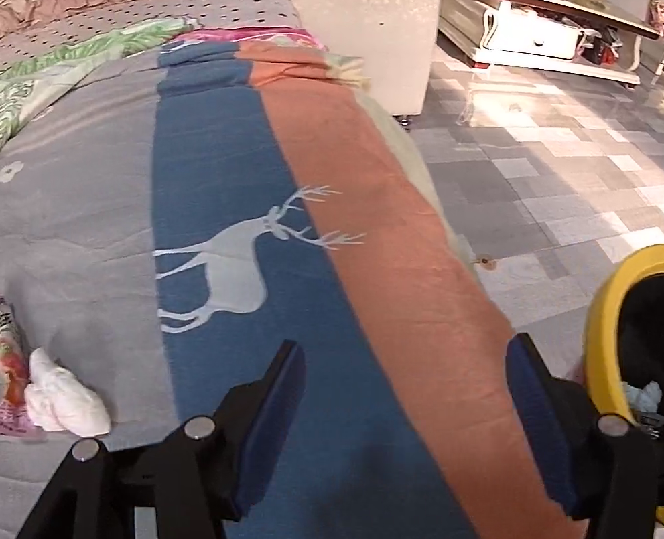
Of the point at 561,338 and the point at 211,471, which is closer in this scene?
the point at 211,471

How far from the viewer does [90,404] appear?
0.219 metres

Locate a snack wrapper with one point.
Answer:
(3, 357)

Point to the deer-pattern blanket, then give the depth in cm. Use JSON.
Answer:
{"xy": [244, 257], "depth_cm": 30.2}

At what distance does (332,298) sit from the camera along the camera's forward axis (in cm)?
27.9

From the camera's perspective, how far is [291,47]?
1.687 ft

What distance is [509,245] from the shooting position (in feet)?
3.349

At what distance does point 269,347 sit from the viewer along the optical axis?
10.14 inches

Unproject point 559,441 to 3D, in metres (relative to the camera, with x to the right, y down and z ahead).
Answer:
(0.046, 0.038, 0.072)

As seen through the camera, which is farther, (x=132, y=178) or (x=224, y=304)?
(x=132, y=178)

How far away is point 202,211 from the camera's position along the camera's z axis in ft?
1.104

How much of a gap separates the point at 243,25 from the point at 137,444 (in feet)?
2.789

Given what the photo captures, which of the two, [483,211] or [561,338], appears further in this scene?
[483,211]

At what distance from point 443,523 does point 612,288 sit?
20.6 centimetres

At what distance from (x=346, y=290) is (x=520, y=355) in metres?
0.185

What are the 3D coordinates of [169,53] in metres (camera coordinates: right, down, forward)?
(-0.269, -0.327, 0.548)

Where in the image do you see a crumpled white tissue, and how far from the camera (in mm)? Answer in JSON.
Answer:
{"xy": [63, 394], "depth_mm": 214}

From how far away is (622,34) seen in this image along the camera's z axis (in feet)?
5.792

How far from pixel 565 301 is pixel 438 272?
780mm

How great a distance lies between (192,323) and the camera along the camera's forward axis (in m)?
0.271

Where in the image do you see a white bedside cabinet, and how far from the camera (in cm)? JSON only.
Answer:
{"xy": [365, 9], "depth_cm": 99.9}
